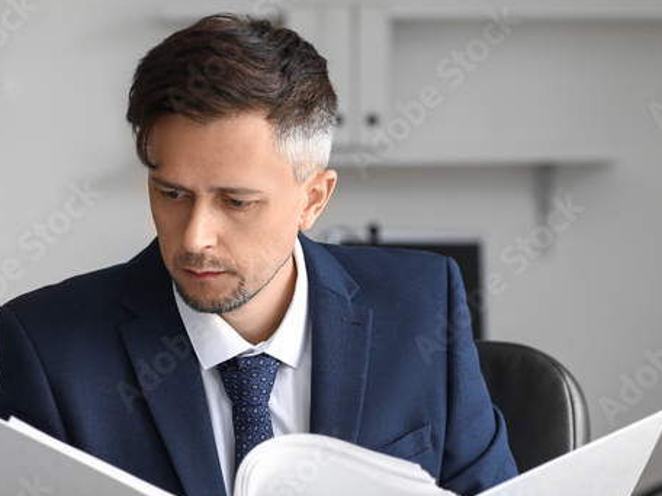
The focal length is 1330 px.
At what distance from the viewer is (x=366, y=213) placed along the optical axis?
3.48 metres

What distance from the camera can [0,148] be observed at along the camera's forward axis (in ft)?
11.4

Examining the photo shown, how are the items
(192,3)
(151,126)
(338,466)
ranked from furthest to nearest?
(192,3)
(151,126)
(338,466)

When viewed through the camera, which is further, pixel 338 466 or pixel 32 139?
pixel 32 139

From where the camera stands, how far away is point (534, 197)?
3.51 m

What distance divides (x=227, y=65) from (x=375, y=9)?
2023 mm

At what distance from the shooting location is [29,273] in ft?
11.3

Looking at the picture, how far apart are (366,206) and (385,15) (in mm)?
490

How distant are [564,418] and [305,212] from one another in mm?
429

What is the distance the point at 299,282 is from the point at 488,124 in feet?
6.65

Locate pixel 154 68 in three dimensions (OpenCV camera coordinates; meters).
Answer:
(-0.18, -0.19, 1.40)

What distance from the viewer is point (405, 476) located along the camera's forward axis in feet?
3.70

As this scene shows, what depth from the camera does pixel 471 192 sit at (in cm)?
350

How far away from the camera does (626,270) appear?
3.50 meters

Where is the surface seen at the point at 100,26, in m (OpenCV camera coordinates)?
(-0.59, -0.57, 3.47)

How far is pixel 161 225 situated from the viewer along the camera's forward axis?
142cm

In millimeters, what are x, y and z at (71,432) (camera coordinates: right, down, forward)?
(-278, 198, 1422)

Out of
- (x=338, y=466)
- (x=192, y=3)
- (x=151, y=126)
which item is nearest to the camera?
(x=338, y=466)

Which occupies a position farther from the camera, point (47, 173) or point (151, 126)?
point (47, 173)

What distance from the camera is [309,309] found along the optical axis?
61.0 inches

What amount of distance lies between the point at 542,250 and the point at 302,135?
6.99 feet

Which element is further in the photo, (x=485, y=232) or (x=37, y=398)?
(x=485, y=232)

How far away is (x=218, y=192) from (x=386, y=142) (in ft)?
6.77
